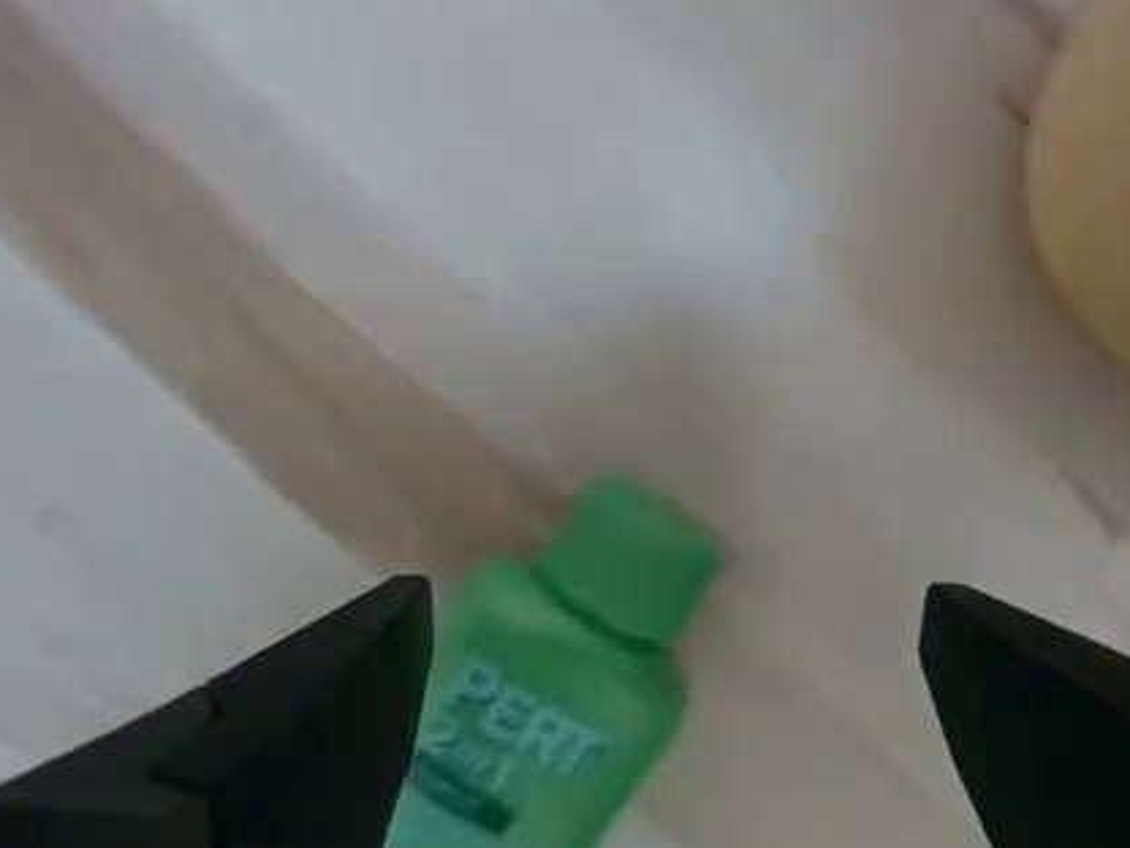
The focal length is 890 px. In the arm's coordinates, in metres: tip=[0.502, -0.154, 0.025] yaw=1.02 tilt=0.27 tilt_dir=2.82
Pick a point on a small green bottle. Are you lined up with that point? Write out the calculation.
Small green bottle: pixel (544, 708)
Where the gripper would land: (679, 590)
Error right in the image ≈ -0.018 m
Error up in the image ≈ -0.015 m
Image right, in the arm's axes = (cos(yaw), sin(yaw)) = (cos(1.02), sin(1.02)) = (0.523, 0.852)
Image up, in the arm's axes = (-sin(yaw), cos(yaw)) = (-0.852, 0.523)
Move = error right × image right + error up × image up = -0.018 × (0.523, 0.852) + (-0.015) × (-0.852, 0.523) = (0.003, -0.023) m
Target = tip + move = (0.502, -0.154) + (0.003, -0.023) = (0.505, -0.177) m
Length of the move = √(0.003² + (-0.023)²) = 0.023 m
Lined up (within 0.02 m)? 0.023 ≥ 0.02, so no
